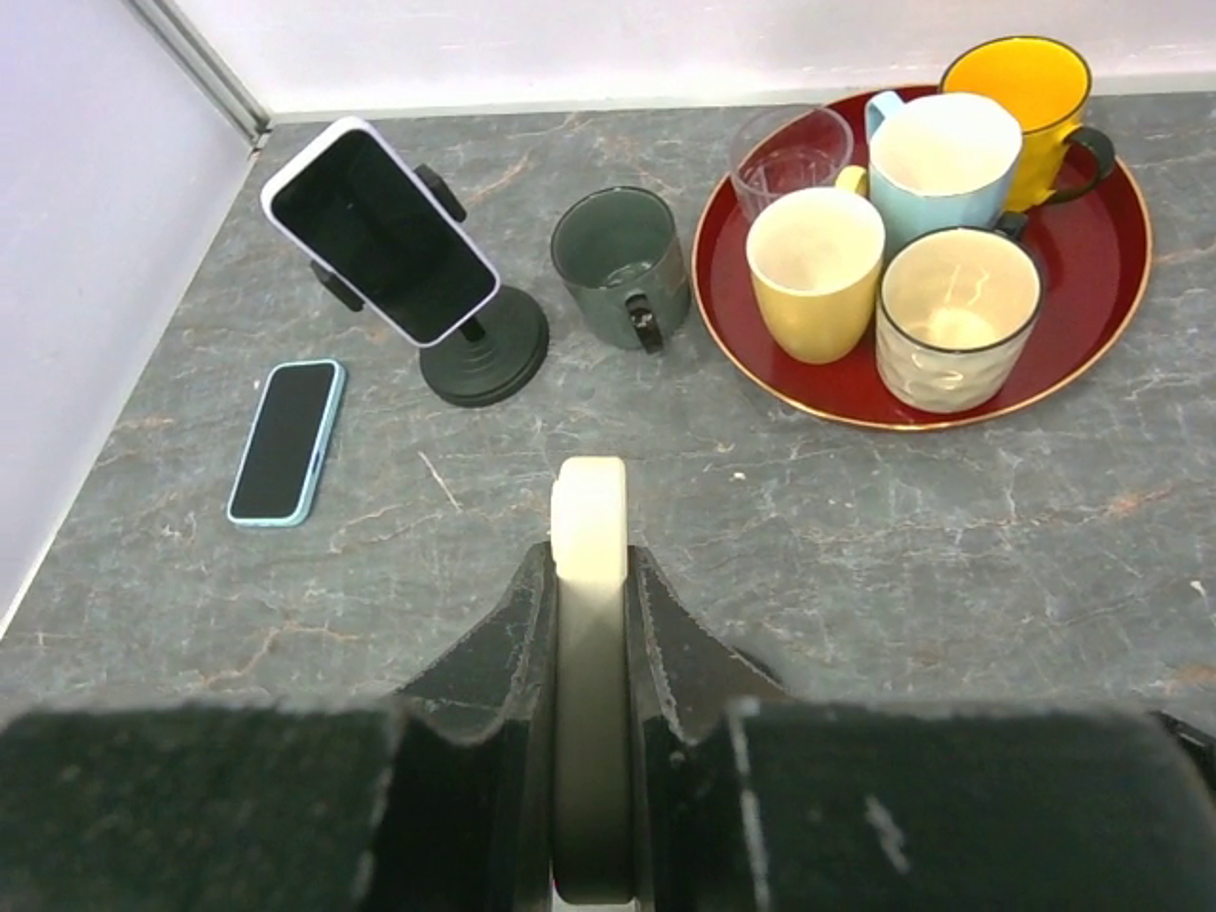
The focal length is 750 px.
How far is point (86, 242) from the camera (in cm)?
74.0
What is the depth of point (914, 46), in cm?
60.2
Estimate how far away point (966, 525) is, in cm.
45.9
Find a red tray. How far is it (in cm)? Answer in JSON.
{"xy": [1091, 242], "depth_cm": 50.6}
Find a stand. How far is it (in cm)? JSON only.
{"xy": [491, 356], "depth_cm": 59.2}
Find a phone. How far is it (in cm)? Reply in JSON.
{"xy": [348, 200], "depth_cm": 41.0}
